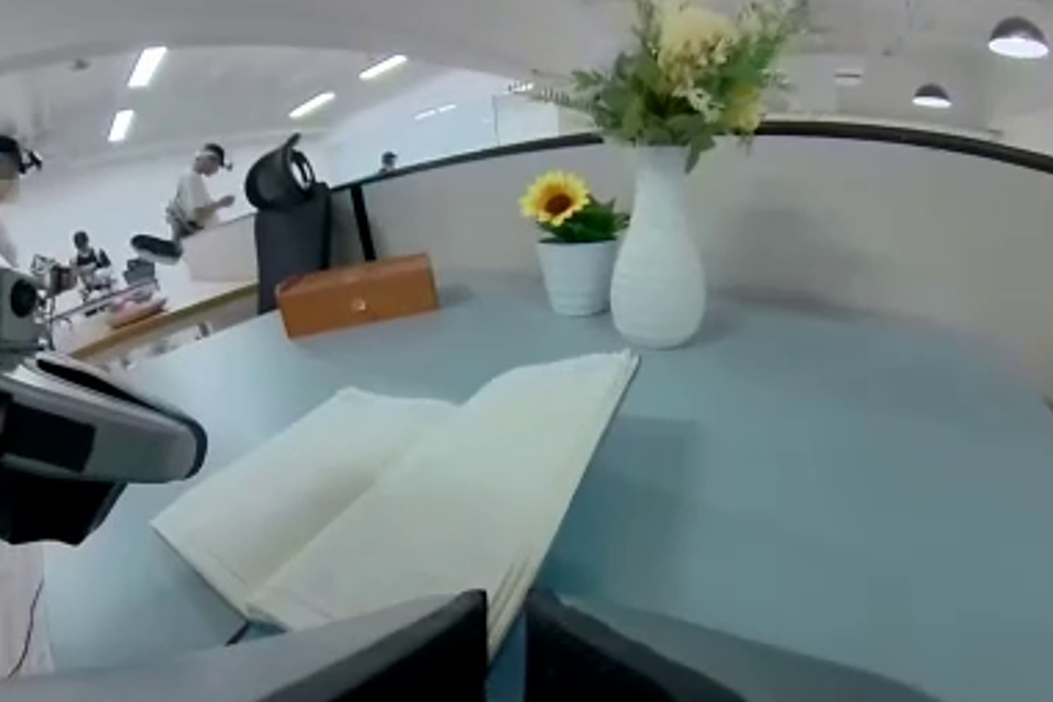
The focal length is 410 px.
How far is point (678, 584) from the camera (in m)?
0.177
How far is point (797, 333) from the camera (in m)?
0.428
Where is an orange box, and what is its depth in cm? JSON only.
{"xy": [344, 297], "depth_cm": 59.5}
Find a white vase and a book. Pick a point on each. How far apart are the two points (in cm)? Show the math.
White vase: pixel (659, 277), depth ≈ 39.3 cm
Book: pixel (327, 490), depth ≈ 24.8 cm
Offset in the image plane ≈ 31.5 cm
Depth offset = 39.3 - 24.8 = 14.5 cm
Straight-line distance = sqrt(offset in the image plane^2 + depth offset^2) = sqrt(31.5^2 + 14.5^2) = 34.7 cm
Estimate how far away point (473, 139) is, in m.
5.128
